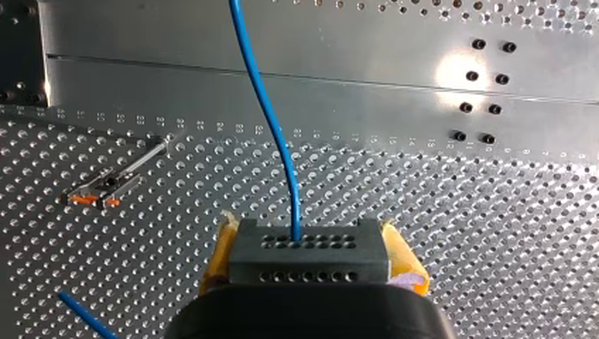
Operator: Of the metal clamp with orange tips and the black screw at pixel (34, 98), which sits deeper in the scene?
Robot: black screw
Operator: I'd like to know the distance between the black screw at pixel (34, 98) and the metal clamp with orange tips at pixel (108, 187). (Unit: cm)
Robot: 17.4
